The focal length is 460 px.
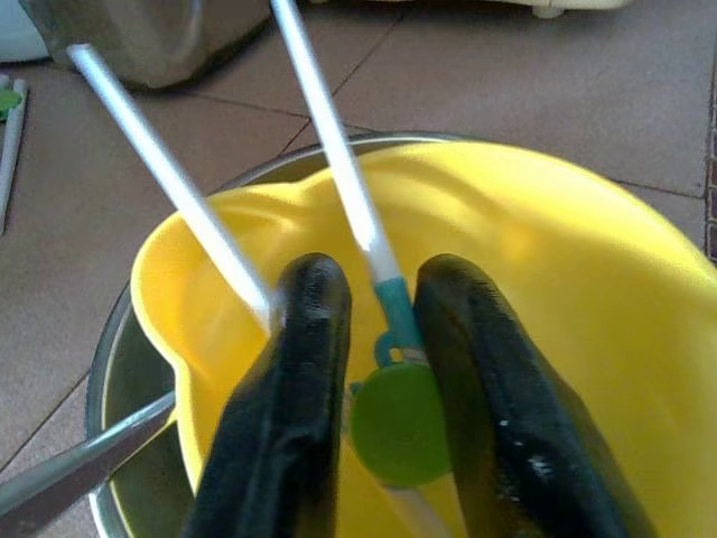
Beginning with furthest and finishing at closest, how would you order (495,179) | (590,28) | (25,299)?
(590,28) > (25,299) > (495,179)

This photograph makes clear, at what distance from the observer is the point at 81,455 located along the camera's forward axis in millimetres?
106

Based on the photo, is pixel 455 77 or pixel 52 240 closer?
pixel 52 240

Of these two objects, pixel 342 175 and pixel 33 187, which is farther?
pixel 33 187

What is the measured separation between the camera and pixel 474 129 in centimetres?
22.2

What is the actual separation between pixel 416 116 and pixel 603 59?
110 millimetres

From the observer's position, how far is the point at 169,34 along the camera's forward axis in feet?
0.786

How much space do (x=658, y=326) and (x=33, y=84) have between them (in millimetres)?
373

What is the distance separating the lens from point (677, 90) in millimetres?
223

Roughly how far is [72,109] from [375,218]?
0.829ft

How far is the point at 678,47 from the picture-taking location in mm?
243

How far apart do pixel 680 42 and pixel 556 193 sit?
0.208 m

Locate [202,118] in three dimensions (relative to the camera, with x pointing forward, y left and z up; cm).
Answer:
(25.4, 9.0, 8.7)

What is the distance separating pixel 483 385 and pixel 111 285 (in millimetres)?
175

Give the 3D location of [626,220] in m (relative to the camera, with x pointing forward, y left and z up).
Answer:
(0.108, -0.065, 0.013)

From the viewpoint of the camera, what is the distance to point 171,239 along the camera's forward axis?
0.112 meters

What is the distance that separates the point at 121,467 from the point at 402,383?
74 millimetres

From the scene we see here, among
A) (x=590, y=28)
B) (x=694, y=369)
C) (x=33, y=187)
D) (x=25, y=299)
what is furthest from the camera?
(x=590, y=28)

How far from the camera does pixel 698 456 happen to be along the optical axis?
94 mm

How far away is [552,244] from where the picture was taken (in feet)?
0.412

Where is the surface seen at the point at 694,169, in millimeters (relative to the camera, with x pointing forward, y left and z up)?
(193, -145, 45)

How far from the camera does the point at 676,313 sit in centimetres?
10.3

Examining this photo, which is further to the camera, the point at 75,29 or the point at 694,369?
the point at 75,29
